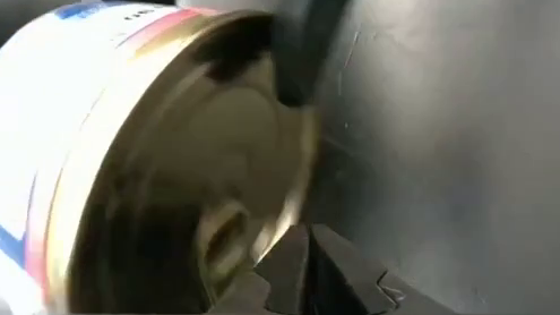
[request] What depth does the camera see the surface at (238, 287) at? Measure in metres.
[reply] Approximately 0.066 metres.
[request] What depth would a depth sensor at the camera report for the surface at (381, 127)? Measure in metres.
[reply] Approximately 0.141 metres.
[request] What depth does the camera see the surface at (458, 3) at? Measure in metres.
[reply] Approximately 0.167 metres.
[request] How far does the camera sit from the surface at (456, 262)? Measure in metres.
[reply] Approximately 0.109 metres.
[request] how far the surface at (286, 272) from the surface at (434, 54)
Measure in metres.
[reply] Approximately 0.122 metres.
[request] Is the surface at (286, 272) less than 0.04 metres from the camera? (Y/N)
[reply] N.
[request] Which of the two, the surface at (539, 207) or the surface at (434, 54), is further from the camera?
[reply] The surface at (434, 54).
